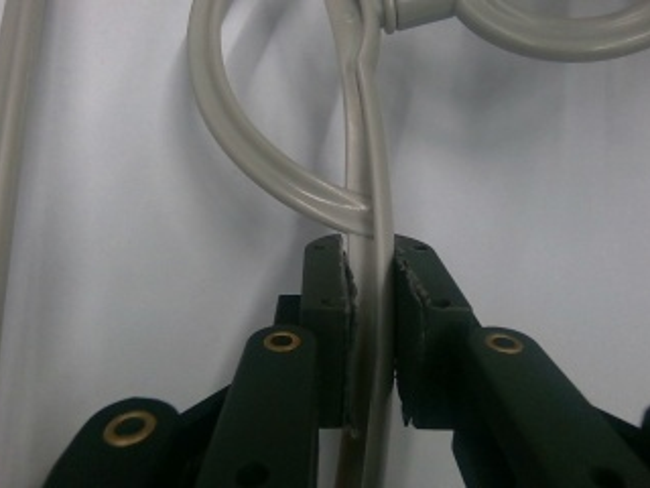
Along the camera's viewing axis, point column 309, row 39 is 6.2 inches out.
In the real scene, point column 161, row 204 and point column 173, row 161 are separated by 0.6 inches, point to point.
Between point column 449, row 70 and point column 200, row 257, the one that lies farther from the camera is point column 449, row 70.
